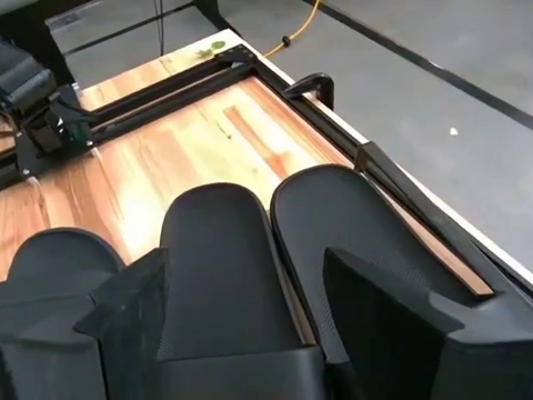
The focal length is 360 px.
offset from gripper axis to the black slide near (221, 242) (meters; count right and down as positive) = -0.007, 0.052
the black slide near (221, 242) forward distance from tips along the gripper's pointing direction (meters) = 0.115
